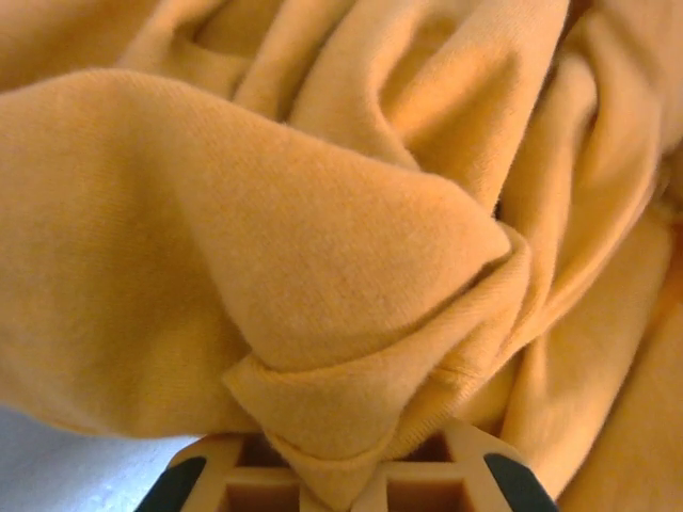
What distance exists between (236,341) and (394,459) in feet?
0.105

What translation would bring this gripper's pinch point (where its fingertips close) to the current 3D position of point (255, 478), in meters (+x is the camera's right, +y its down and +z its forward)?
(-0.012, -0.002, -0.035)

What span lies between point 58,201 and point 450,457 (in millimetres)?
71

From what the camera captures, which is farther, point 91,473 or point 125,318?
point 91,473

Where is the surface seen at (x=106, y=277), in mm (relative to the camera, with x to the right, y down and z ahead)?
(-36, 4, 65)

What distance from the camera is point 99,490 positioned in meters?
0.095

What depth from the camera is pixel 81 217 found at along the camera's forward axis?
0.061 meters

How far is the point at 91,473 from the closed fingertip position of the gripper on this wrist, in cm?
5.9

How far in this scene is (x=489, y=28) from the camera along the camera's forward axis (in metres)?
0.074

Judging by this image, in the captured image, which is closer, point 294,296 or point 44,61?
point 294,296

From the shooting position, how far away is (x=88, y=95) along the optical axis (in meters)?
0.060

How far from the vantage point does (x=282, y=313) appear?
58 millimetres

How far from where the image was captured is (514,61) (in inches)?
2.94

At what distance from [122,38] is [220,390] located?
0.077 metres

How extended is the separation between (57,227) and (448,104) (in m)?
0.068

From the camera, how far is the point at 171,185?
6.0 cm

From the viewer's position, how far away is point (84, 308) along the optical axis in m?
0.065

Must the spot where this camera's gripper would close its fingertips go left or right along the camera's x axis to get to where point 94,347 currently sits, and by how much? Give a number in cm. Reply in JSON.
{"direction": "left", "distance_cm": 4.0}

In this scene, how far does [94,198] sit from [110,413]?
0.037 metres

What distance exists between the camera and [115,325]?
6.7 cm

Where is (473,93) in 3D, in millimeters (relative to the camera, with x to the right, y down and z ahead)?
(25, -29, 76)

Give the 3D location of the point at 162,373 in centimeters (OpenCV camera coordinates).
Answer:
(-2.9, 2.0, 6.8)

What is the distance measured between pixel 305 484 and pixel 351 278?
0.029 m
